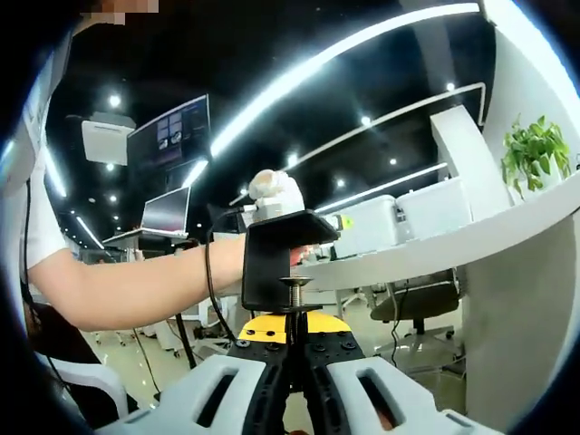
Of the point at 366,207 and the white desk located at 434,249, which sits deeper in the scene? My answer is the point at 366,207.
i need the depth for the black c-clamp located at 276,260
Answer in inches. About 5.0 in.
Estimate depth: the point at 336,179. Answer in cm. Close to 474.0 cm.
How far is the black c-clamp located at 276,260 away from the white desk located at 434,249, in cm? Just about 10.7 cm.
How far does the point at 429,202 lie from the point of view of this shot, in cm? Its depth is about 78.9 cm.
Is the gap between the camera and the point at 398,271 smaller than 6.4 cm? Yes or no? no
